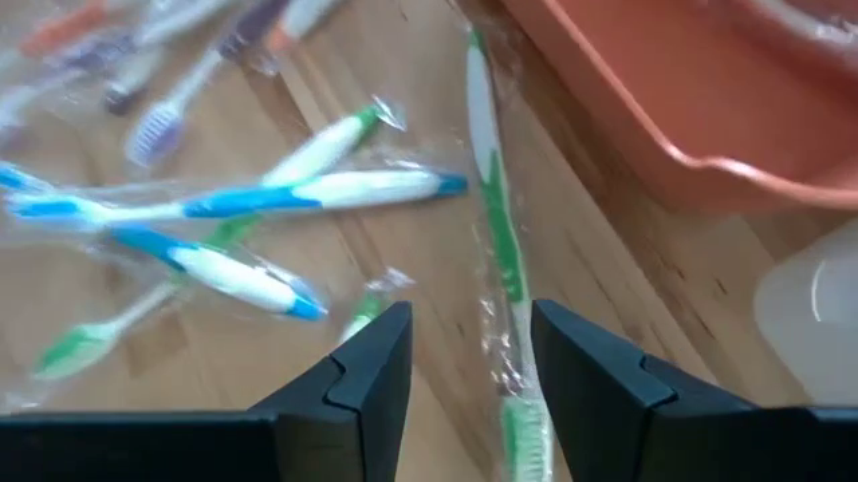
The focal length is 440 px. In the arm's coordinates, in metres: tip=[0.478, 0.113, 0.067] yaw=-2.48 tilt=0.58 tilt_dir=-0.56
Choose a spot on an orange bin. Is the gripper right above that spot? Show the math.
Orange bin: pixel (725, 114)
Spot straight below the gripper: (500, 317)
Error right in the image ≈ 0.089 m
Error up in the image ≈ 0.078 m
Image right, in the arm's axes = (cos(yaw), sin(yaw)) = (cos(-2.48), sin(-2.48)) = (-0.789, -0.614)
Image up, in the arm's axes = (-sin(yaw), cos(yaw)) = (0.614, -0.789)
Move = error right × image right + error up × image up = 0.089 × (-0.789, -0.614) + 0.078 × (0.614, -0.789) = (-0.022, -0.116) m
Goal = tip + move = (0.478, 0.113) + (-0.022, -0.116) = (0.456, -0.003) m
Distance to move = √((-0.022)² + (-0.116)²) = 0.118 m
Lined up (within 0.02 m)? 0.118 ≥ 0.02, so no
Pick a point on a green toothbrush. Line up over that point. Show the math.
Green toothbrush: pixel (85, 346)
Spot straight below the gripper: (500, 317)
Error right in the image ≈ -0.185 m
Error up in the image ≈ -0.013 m
Image right, in the arm's axes = (cos(yaw), sin(yaw)) = (cos(-2.48), sin(-2.48)) = (-0.789, -0.614)
Image up, in the arm's axes = (-sin(yaw), cos(yaw)) = (0.614, -0.789)
Move = error right × image right + error up × image up = -0.185 × (-0.789, -0.614) + (-0.013) × (0.614, -0.789) = (0.138, 0.124) m
Goal = tip + move = (0.478, 0.113) + (0.138, 0.124) = (0.616, 0.237) m
Distance to move = √(0.138² + 0.124²) = 0.186 m
Already lined up (within 0.02 m)? 0.186 ≥ 0.02, so no
